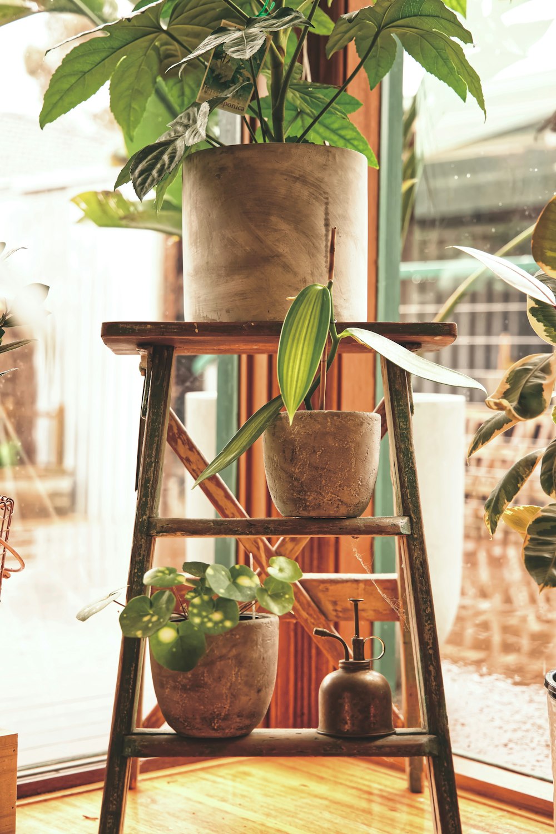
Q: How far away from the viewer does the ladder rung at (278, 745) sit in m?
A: 1.56 m
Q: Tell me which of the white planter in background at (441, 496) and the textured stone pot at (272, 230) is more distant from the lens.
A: The white planter in background
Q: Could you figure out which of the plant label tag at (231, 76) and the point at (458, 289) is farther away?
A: The point at (458, 289)
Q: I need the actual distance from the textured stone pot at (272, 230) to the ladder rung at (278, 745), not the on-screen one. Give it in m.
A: 0.58 m
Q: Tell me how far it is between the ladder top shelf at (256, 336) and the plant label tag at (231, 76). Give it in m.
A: 0.31 m
